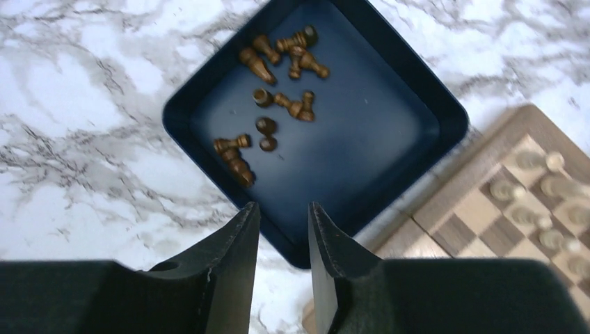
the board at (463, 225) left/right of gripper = right
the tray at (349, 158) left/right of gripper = right
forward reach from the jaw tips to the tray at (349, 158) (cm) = 11.4
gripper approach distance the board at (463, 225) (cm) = 5.1
